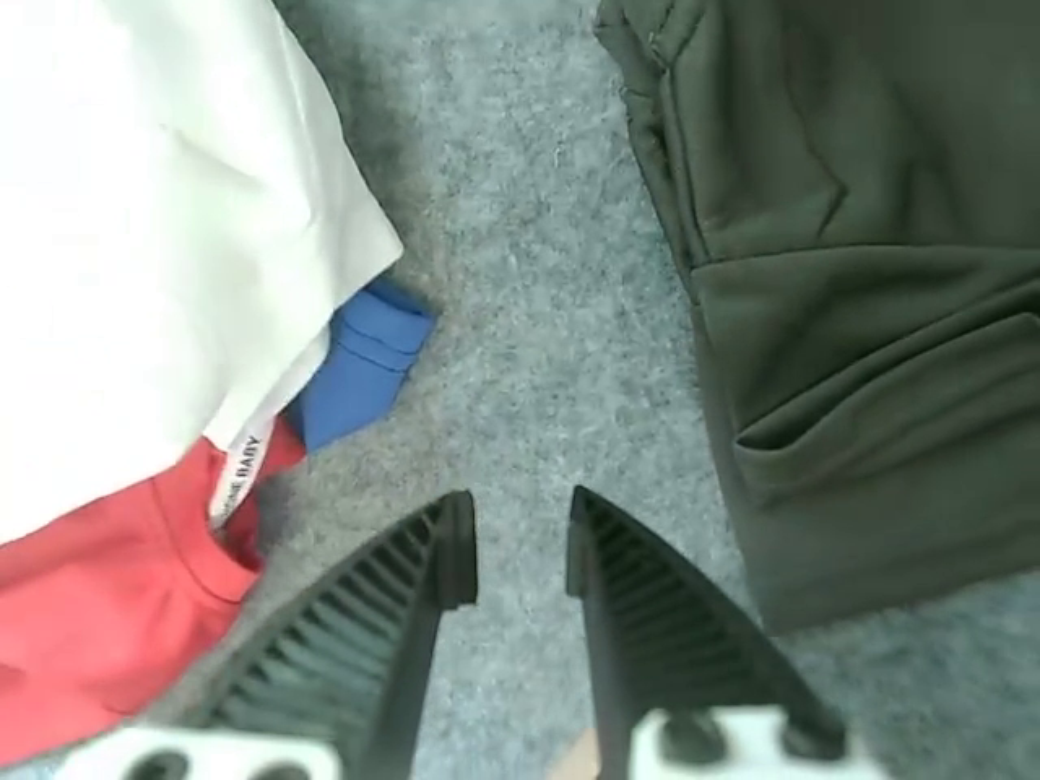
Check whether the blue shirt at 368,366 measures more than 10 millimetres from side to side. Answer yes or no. yes
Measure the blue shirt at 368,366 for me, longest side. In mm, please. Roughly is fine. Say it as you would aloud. fifty-five millimetres
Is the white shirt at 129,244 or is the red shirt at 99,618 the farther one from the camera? the red shirt
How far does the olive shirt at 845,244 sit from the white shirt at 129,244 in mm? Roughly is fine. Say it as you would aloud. one hundred seventy-four millimetres
